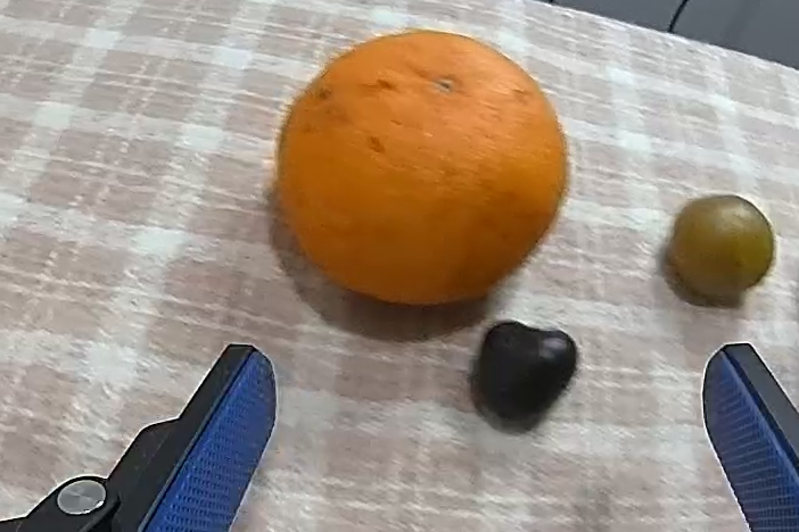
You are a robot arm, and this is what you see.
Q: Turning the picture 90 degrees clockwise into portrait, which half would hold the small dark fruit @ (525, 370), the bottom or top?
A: bottom
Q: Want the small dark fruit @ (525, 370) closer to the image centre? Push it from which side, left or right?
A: right
